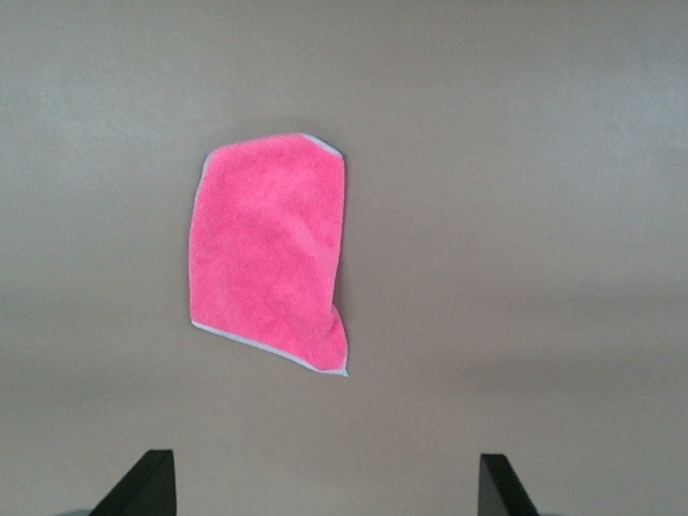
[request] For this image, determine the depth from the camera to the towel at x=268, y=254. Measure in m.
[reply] 0.567 m
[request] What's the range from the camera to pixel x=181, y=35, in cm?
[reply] 54.3 cm
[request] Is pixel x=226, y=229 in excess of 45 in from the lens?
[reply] no
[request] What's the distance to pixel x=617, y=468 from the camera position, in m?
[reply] 0.596 m
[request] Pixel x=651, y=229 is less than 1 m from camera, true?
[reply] yes
